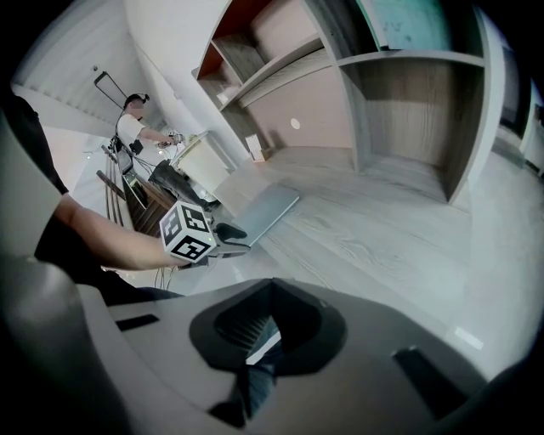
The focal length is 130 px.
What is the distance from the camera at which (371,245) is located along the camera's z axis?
207 mm

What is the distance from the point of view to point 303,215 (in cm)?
32.8

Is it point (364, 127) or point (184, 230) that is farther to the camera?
point (364, 127)

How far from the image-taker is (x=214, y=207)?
5.590 feet

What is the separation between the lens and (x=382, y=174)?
0.894 feet

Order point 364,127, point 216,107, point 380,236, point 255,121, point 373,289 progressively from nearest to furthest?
1. point 373,289
2. point 380,236
3. point 364,127
4. point 216,107
5. point 255,121

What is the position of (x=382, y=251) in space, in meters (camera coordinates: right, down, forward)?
(0.202, 0.065, 0.188)

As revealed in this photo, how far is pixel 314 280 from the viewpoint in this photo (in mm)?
225

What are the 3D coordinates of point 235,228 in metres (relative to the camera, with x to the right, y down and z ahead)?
(-0.103, 0.031, 0.340)

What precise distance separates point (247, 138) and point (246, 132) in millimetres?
84

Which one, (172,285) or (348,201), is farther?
(172,285)

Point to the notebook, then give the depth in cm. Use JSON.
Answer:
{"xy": [265, 213], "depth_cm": 38.9}

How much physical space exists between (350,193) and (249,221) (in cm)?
30.2

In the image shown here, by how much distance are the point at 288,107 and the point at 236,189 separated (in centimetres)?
43.2

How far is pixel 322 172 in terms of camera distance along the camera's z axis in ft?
1.278

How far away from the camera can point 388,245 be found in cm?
18.8

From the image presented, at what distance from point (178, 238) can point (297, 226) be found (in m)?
0.253

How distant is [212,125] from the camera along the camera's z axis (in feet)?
3.466
